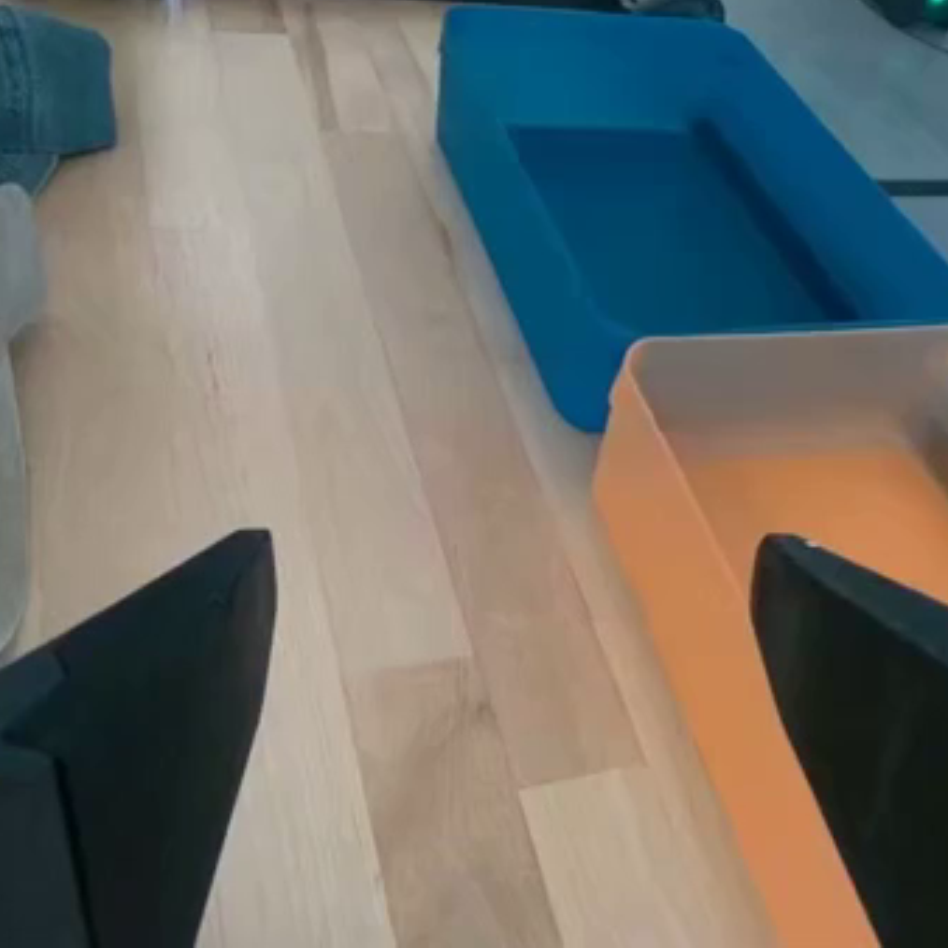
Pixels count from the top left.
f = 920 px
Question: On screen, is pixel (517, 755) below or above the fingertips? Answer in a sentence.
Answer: Pixel (517, 755) appears below the fingertips in the 2D image.

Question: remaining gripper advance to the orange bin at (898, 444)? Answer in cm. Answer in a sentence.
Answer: Only counting the approach direction, the orange bin at (898, 444) is forward of the fingertip plane by 29.3 cm.

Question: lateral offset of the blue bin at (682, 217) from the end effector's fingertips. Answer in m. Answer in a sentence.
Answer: The arm's lateral step to align the jaws with the blue bin at (682, 217) is 0.133 m right.

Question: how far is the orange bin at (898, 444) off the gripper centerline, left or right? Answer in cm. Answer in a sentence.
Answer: To line the gripper up with the orange bin at (898, 444), it needs to move 20.5 cm right.

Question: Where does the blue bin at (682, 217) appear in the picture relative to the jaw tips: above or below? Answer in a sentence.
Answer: In the picture, the blue bin at (682, 217) is above the jaw tips.

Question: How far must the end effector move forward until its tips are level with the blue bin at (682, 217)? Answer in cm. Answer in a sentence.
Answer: Along where the gripper points, the separation between its tips and the blue bin at (682, 217) is 42.9 cm.

